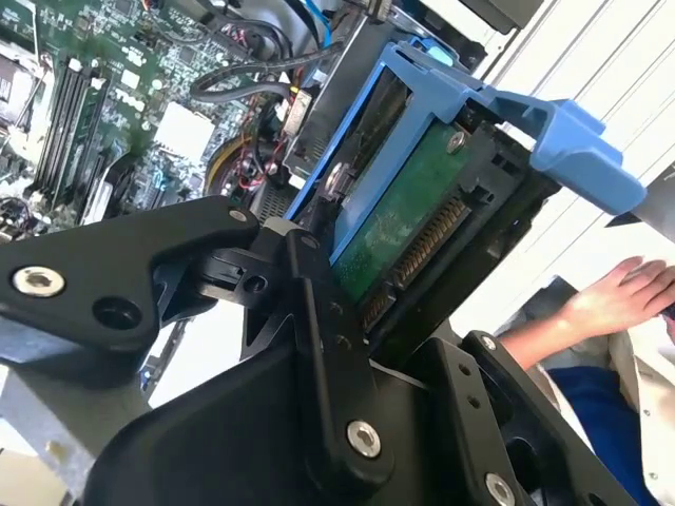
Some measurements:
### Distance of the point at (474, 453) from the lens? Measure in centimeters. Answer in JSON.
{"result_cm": 7.5}

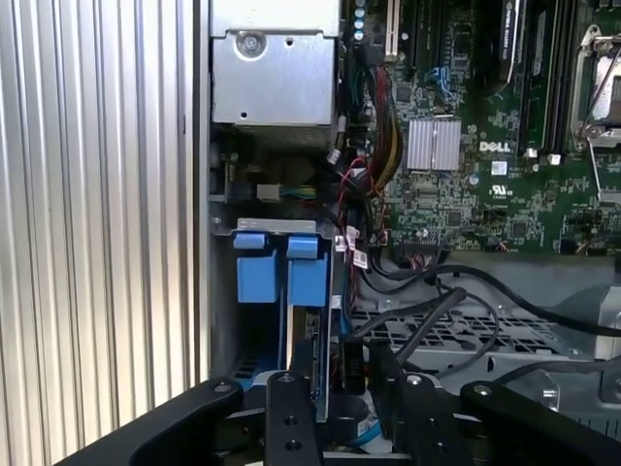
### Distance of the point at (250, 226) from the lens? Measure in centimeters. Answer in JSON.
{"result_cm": 21.6}

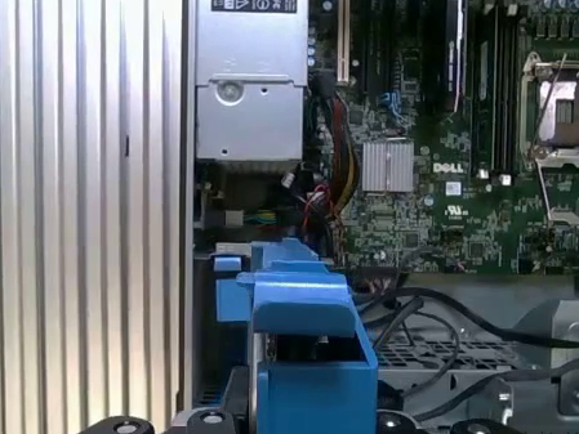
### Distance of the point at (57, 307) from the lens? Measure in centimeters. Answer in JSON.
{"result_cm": 44.8}

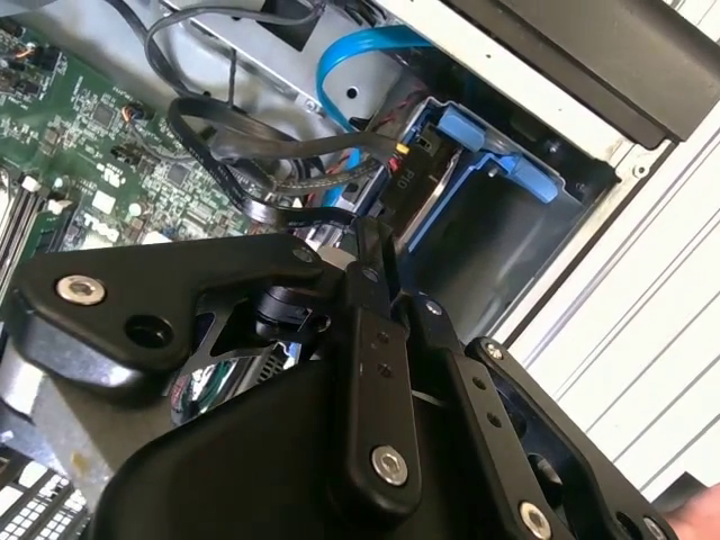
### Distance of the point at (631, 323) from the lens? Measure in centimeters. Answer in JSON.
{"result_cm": 33.3}

